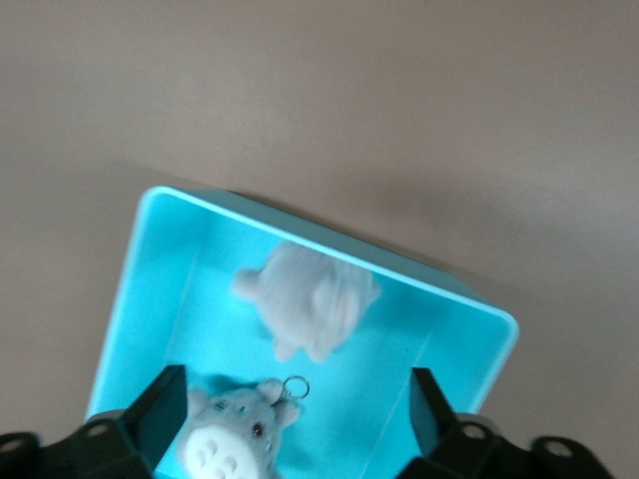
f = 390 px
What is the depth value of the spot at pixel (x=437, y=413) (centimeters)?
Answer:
11.7 centimeters
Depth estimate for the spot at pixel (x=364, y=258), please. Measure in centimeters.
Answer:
23.9 centimeters
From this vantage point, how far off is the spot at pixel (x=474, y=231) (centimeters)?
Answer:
32.6 centimeters
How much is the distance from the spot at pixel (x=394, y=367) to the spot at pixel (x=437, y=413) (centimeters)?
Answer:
25.0 centimeters
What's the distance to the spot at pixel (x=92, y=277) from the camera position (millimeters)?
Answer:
353 millimeters
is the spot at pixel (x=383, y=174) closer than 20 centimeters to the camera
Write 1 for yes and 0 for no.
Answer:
0
